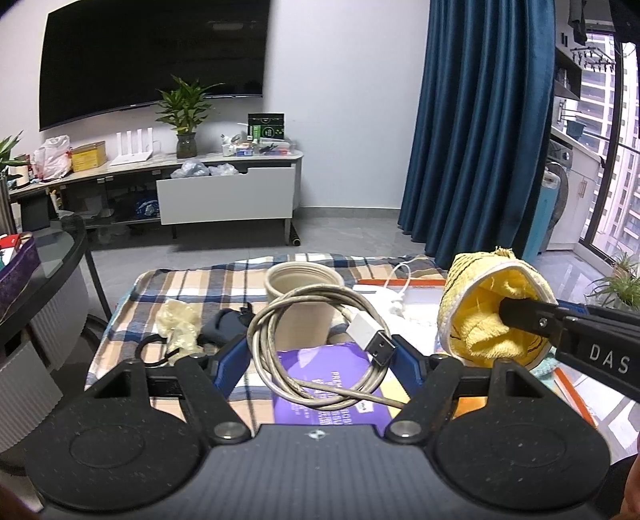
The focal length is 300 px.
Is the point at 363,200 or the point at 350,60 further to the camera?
the point at 363,200

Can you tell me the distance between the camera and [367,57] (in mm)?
1332

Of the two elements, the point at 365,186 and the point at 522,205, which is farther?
the point at 365,186

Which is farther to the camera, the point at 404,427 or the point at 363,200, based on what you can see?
the point at 363,200

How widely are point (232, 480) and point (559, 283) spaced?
204.3 centimetres

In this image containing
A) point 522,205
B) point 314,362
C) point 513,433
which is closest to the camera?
point 513,433

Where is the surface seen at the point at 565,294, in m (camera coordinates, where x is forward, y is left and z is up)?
(1.304, -1.445, -0.122)

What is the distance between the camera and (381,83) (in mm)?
1427

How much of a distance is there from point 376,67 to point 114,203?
1588 mm

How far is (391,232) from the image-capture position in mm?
1743

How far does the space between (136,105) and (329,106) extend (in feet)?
3.48

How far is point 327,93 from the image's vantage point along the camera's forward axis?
56.17 inches

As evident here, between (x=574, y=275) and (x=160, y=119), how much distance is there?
2685 mm

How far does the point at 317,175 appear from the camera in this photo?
169.0 centimetres

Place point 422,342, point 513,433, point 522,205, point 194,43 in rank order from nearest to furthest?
point 513,433 → point 422,342 → point 522,205 → point 194,43

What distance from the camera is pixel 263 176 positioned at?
1175 mm

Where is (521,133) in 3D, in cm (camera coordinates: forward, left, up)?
(81.5, -73.7, 51.3)

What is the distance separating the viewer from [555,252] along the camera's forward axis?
1.82 m

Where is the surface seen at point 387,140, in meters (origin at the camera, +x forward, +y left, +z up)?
(1.630, -0.411, 0.801)

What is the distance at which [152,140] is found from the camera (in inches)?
50.82

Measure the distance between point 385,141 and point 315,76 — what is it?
57.0 centimetres

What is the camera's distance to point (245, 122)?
1.43 meters

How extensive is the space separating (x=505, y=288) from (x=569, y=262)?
2426mm
